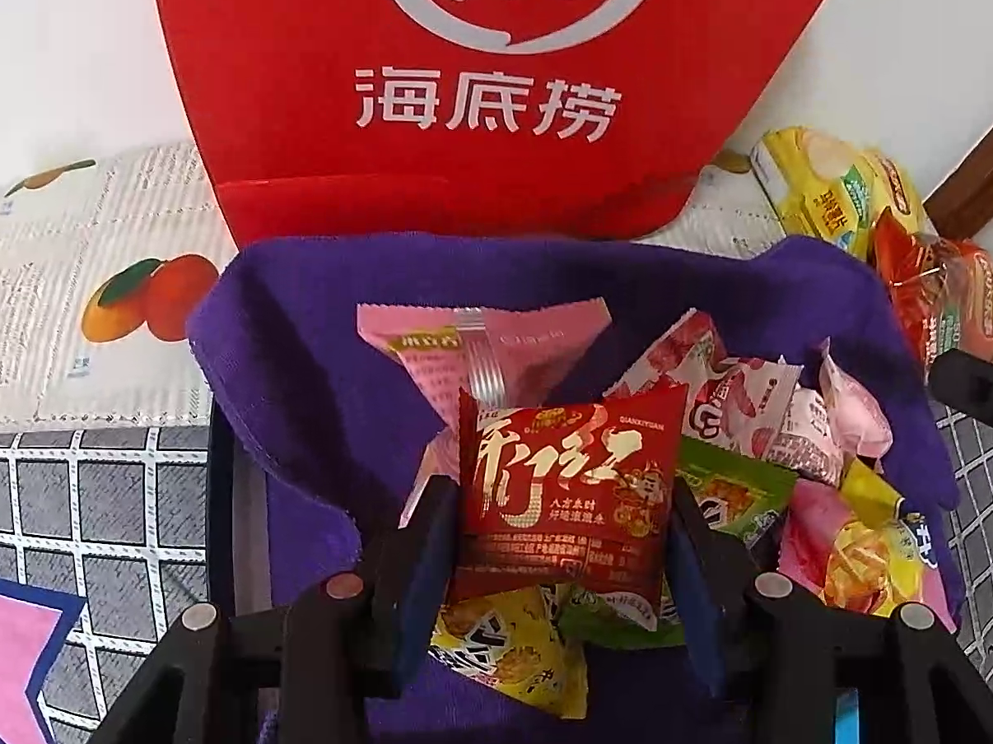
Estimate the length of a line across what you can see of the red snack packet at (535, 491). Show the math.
Real size ≈ 4.5 cm
Endpoints: (462, 482), (668, 509)
Apparent size = √((668 - 462)² + (509 - 482)²) = 208 px
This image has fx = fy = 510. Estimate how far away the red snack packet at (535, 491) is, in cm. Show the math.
Depth = focal length · real size / apparent size = 510 · 4.5 / 208 = 11.0 cm
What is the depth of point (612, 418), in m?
0.106
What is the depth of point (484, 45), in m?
0.139
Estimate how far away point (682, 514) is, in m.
0.097
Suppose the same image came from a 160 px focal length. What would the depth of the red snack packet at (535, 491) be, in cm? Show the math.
Depth = focal length · real size / apparent size = 160 · 4.5 / 208 = 3.5 cm
